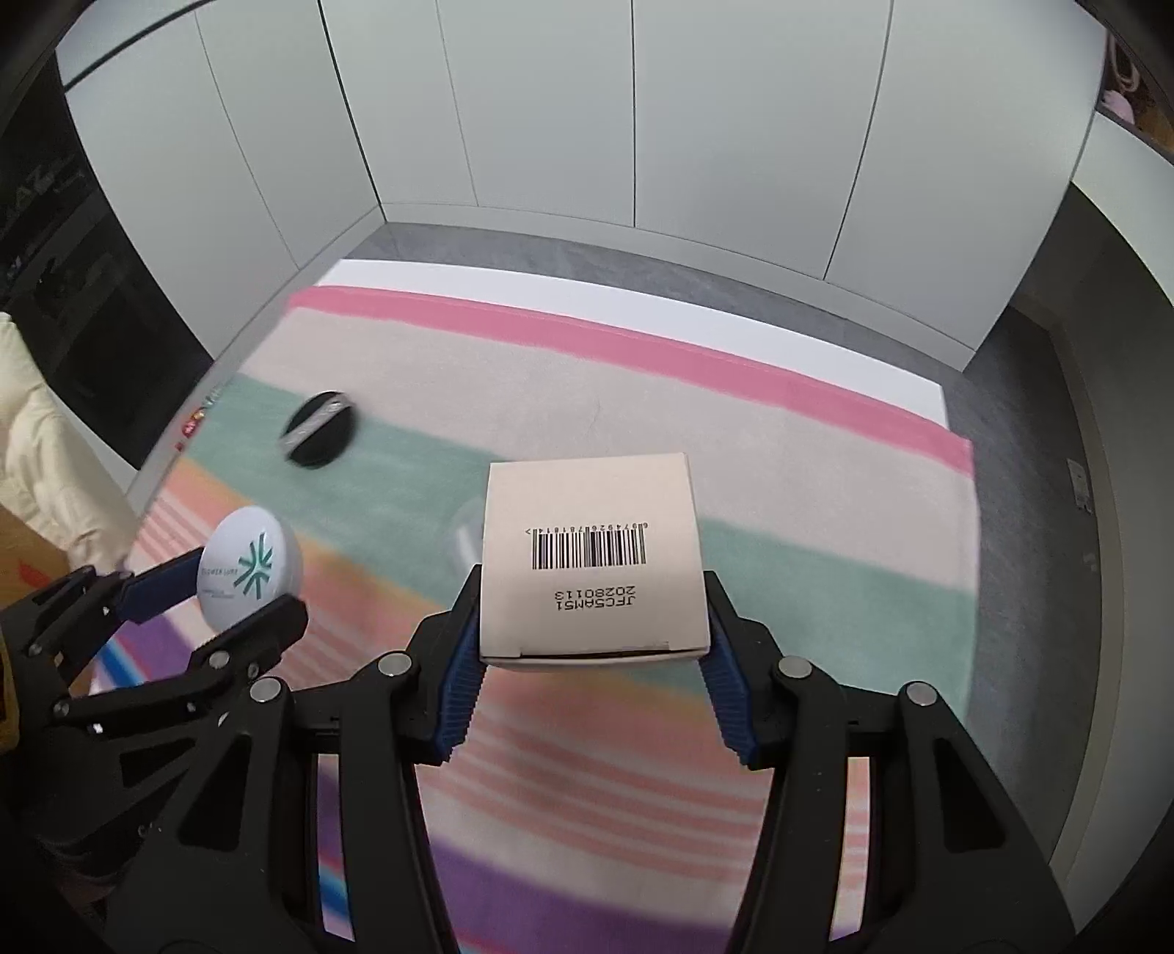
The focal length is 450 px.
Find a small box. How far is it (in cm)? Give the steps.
Location: (593, 548)
Opposite edges: (483, 567), (700, 556)
Apparent span = sqrt((700 - 483)^2 + (567 - 556)^2) = 217 px
Real span: about 5.0 cm
Depth = focal length * real span / apparent span = 450 * 5.0 / 217 = 10.4 cm
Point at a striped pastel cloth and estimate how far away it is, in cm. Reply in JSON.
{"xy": [593, 816], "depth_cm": 14.9}
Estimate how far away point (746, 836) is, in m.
0.137
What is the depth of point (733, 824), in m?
0.142
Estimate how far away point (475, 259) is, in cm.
110.2
